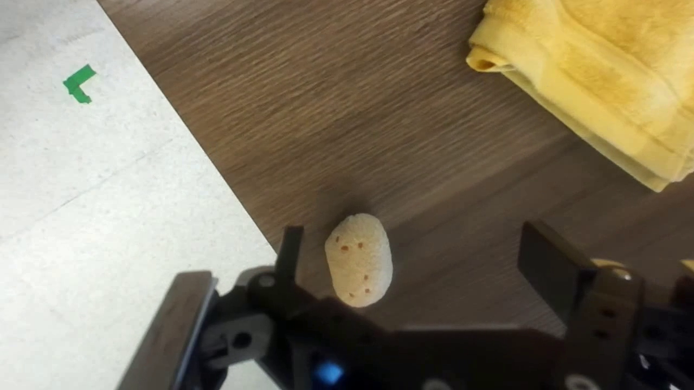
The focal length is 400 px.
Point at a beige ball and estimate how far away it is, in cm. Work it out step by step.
Pixel: (358, 247)
Edges: (349, 216), (370, 304)
Apparent size = sqrt((370 - 349)**2 + (304 - 216)**2) = 90 px
True size ~ 5.4 cm
Distance = focal length * true size / apparent size = 400 * 5.4 / 90 = 24.0 cm
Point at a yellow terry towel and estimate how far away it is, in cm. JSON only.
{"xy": [596, 54], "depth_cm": 21.8}
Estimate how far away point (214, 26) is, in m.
0.21
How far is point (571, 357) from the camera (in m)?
0.07
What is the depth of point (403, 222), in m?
0.26
